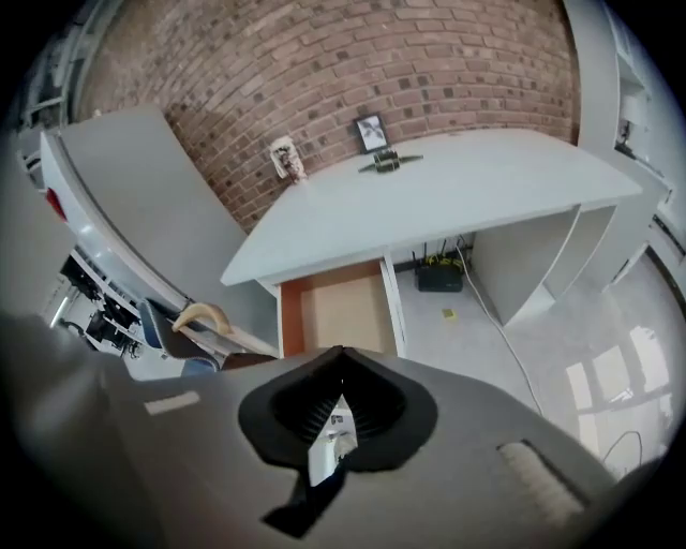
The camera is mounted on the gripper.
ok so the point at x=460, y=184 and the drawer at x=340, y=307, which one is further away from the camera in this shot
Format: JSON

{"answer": "drawer at x=340, y=307"}

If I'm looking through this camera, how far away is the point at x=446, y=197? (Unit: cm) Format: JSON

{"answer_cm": 20.3}

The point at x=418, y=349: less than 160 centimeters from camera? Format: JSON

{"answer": true}

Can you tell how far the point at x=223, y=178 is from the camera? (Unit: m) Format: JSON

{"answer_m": 0.646}

